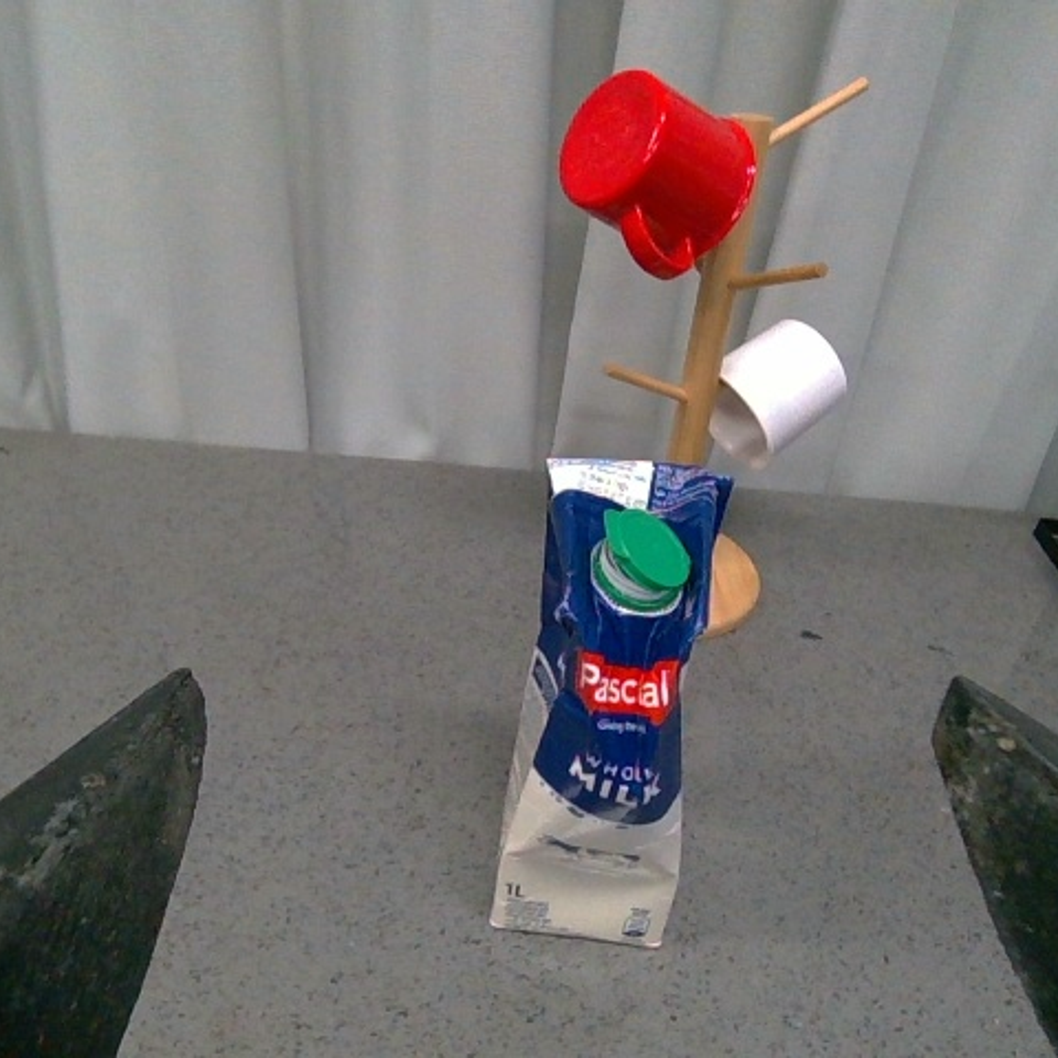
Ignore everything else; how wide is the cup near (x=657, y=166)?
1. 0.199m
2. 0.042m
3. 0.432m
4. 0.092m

4

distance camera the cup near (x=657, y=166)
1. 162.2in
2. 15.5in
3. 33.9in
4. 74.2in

2

